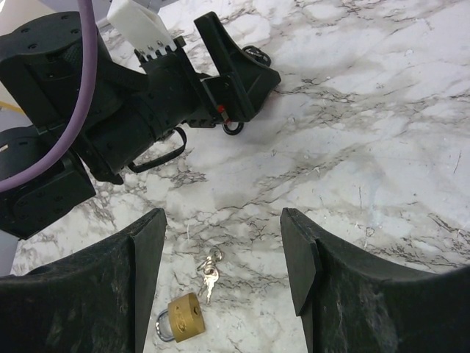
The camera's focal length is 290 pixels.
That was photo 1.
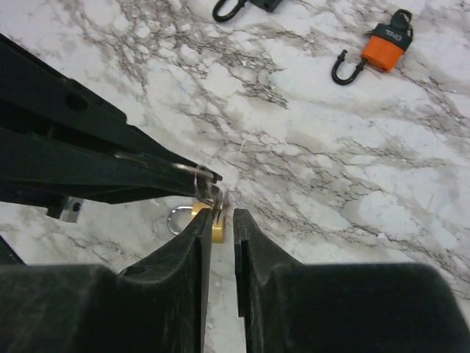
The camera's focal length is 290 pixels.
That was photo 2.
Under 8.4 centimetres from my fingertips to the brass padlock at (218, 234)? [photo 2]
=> no
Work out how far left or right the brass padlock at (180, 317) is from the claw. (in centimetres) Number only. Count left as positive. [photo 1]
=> 6.1
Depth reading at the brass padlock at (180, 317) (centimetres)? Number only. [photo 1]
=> 34.9
